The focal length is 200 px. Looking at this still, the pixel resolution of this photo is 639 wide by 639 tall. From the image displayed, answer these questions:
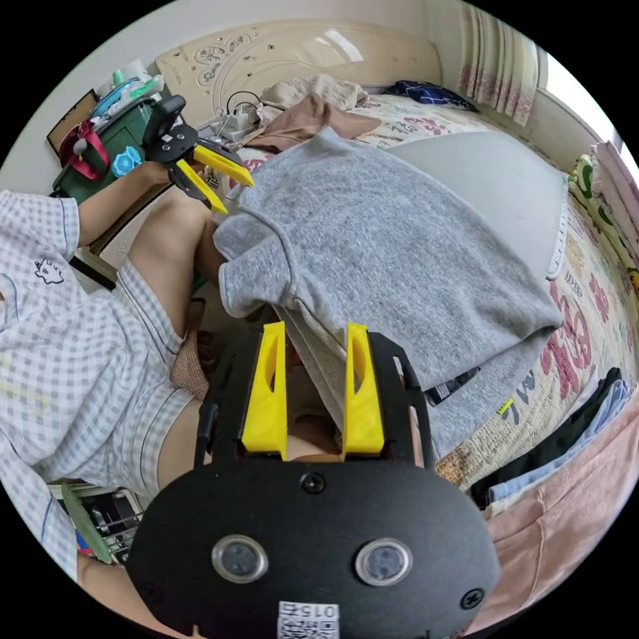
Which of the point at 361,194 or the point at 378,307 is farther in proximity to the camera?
the point at 361,194

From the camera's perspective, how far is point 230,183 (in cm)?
45.6

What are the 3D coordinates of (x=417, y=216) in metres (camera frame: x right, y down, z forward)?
(0.169, -0.178, 0.299)

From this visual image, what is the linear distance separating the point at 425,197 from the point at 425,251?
5.81 inches

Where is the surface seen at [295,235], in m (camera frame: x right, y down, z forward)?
(-0.036, -0.128, 0.289)

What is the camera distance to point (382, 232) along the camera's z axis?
0.291 m

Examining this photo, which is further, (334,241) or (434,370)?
(334,241)

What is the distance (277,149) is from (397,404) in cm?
70.6

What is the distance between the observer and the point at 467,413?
0.203 m

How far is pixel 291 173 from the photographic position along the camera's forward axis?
39.8cm

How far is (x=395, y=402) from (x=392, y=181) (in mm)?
427

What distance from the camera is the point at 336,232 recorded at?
28.6 cm

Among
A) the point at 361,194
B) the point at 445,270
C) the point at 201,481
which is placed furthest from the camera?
the point at 361,194

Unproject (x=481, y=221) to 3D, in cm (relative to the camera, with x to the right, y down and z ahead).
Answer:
(30.6, -18.8, 28.1)

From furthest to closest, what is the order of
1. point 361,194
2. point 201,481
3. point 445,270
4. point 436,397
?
point 361,194
point 445,270
point 436,397
point 201,481

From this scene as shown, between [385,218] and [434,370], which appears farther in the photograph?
[385,218]

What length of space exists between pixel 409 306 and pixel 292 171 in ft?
1.344

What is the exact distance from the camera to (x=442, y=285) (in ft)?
0.844

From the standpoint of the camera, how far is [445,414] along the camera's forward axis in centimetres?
20.2

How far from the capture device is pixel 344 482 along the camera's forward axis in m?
0.042

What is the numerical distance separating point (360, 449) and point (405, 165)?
1.698 feet

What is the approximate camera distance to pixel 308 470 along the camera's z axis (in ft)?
0.149

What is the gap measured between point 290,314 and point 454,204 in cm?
37.9
